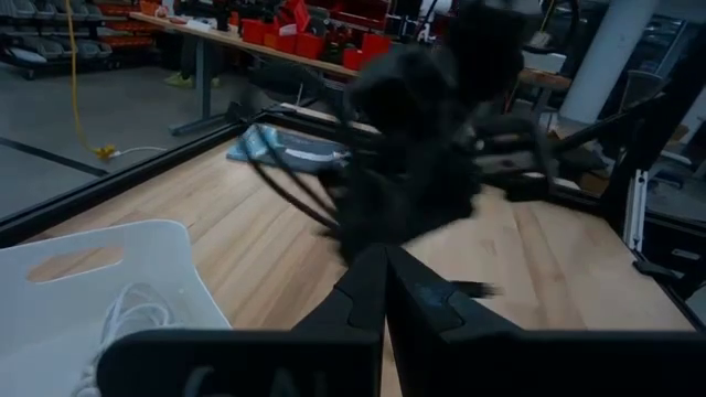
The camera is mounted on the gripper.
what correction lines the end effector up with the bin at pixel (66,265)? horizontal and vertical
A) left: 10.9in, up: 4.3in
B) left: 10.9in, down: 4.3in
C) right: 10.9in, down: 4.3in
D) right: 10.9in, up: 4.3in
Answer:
B
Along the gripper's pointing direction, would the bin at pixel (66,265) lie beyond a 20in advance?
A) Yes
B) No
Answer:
B
